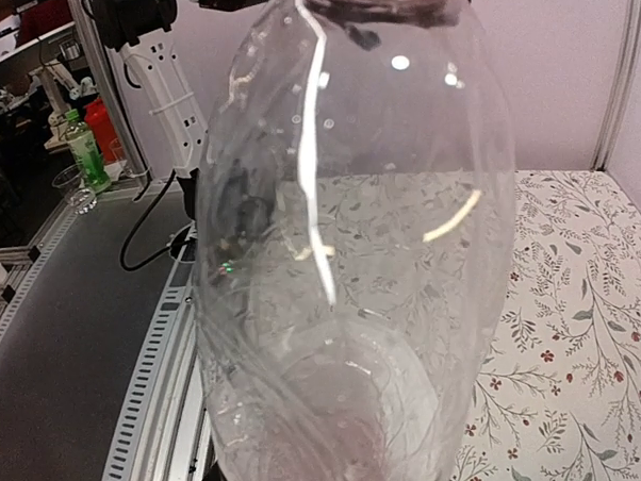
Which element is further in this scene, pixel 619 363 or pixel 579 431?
pixel 619 363

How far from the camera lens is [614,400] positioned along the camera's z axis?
0.296 metres

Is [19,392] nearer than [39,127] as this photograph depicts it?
Yes

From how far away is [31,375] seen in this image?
0.406m

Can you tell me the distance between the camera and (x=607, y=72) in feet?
1.691

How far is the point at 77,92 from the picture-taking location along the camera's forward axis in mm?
945

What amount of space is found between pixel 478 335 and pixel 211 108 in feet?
1.968

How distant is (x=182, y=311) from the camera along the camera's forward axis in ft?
1.566

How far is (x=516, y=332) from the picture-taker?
39.1cm

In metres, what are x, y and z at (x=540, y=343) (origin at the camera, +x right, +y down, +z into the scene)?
(0.267, 0.124, 0.374)

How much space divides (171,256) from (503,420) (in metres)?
0.525

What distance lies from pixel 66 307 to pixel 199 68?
484 mm

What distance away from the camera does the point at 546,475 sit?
0.860ft

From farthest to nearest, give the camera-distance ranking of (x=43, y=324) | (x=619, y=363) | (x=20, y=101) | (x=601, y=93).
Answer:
(x=20, y=101)
(x=601, y=93)
(x=43, y=324)
(x=619, y=363)

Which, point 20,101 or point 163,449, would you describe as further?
point 20,101

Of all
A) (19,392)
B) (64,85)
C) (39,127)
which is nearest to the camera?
(19,392)

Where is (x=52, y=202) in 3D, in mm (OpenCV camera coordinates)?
(-2146, -305, 2357)

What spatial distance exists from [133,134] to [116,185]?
16.0 cm

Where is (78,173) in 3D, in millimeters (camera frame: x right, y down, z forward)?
(-552, -152, 693)

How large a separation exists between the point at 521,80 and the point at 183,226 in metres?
0.679

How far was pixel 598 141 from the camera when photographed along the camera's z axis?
0.617m

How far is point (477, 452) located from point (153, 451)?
346 millimetres

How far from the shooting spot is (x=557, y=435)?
0.948ft
